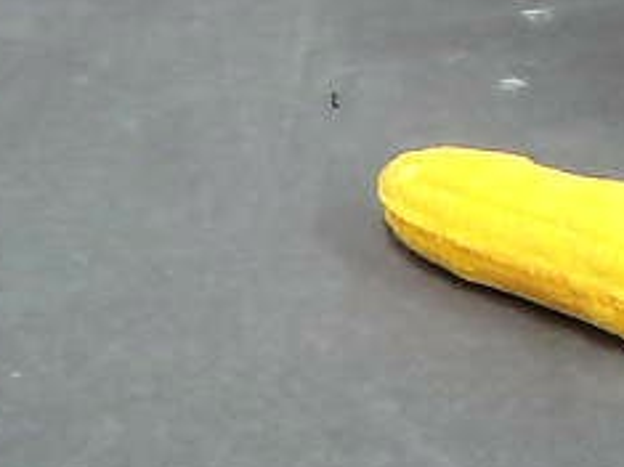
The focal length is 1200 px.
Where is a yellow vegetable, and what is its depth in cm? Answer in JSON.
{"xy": [577, 248], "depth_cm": 34.3}
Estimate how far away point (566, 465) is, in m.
0.32
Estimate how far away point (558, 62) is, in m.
0.54
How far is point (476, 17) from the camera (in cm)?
58.9
